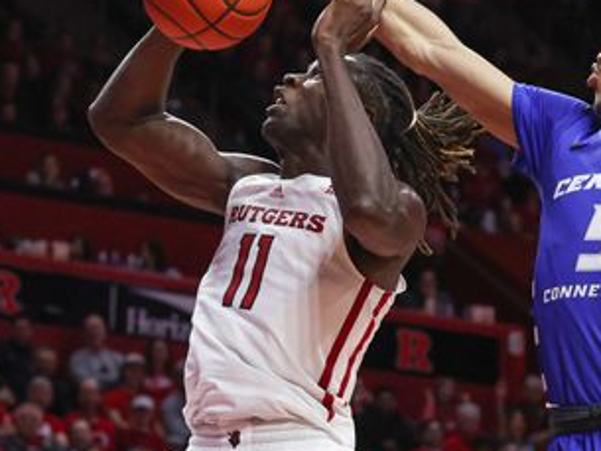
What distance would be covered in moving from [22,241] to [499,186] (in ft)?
21.4

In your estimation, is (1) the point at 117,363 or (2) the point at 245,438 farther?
(1) the point at 117,363

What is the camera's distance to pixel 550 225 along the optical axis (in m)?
5.10

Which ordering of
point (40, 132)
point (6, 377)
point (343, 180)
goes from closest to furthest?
1. point (343, 180)
2. point (6, 377)
3. point (40, 132)

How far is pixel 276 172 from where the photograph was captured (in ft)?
18.7

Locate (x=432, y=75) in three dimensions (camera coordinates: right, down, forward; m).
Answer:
(0.33, -0.38, 5.33)

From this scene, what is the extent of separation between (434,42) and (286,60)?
1744 centimetres

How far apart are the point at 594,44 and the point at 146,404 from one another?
12.0 metres

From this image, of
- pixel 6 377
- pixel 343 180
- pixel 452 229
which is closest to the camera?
pixel 343 180

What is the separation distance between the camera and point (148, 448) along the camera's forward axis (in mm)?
15709

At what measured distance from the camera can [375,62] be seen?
5.82 metres

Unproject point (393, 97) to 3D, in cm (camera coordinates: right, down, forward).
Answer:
(25, -34, 567)

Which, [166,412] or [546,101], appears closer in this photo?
[546,101]

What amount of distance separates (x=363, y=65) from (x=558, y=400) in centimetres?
120

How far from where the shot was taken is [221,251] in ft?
17.8

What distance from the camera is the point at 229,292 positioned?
5342mm

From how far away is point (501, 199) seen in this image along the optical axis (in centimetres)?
2227

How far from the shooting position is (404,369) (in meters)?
18.9

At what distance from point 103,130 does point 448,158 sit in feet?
3.16

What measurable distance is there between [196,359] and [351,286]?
1.42 feet

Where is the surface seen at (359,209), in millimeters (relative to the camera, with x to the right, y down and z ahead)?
(142, -38, 5042)

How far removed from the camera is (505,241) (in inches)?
848

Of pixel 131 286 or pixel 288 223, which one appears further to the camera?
pixel 131 286
